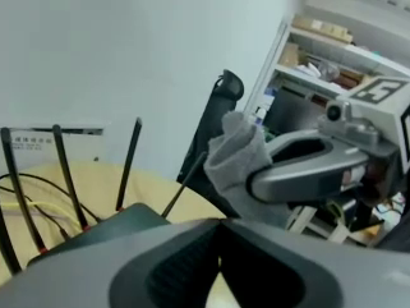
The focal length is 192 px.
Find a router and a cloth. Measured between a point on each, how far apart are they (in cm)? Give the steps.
Router: at (111, 226), depth ≈ 28.2 cm
Cloth: at (238, 152), depth ≈ 14.1 cm
Difference across the image ≈ 24.0 cm
Depth difference = 28.2 - 14.1 = 14.1 cm
Straight-line distance = √(difference across the image² + depth difference²) = √(24.0² + 14.1²) = 27.8 cm
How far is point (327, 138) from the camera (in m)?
0.17
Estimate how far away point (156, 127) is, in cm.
71.8
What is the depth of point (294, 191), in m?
0.14
